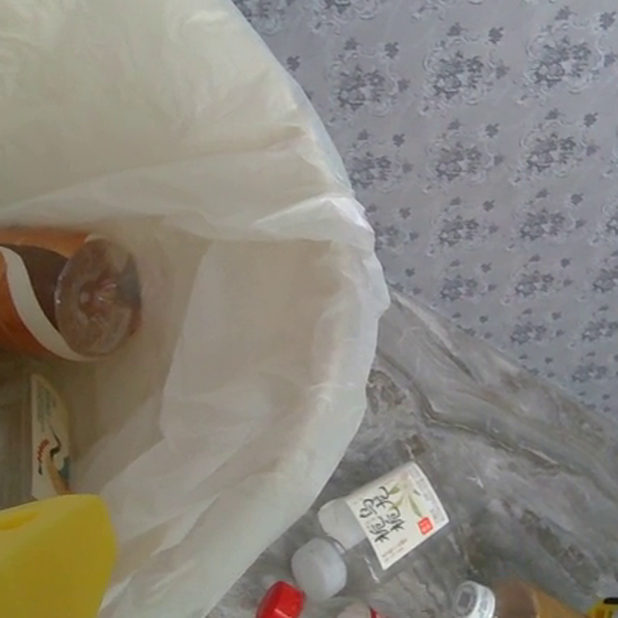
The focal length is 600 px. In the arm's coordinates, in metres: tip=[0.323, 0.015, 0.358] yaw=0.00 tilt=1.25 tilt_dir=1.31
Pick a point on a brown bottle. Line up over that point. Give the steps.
Brown bottle: pixel (32, 299)
Where the gripper would land: below the picture
Offset right in the picture ≈ -0.069 m
Offset up in the picture ≈ 0.127 m
Picture right, in the arm's axes = (cos(yaw), sin(yaw)) = (cos(0.00), sin(0.00)) = (1.000, 0.000)
Picture up, in the arm's axes = (-sin(yaw), cos(yaw)) = (0.000, 1.000)
Move = offset right × picture right + offset up × picture up = -0.069 × (1.000, 0.000) + 0.127 × (0.000, 1.000) = (-0.069, 0.127) m
New position = tip + move = (0.323, 0.015) + (-0.069, 0.127) = (0.254, 0.142) m
Distance to move = √((-0.069)² + 0.127²) = 0.145 m
Lined up to begin with (within 0.02 m)? 0.145 ≥ 0.02, so no
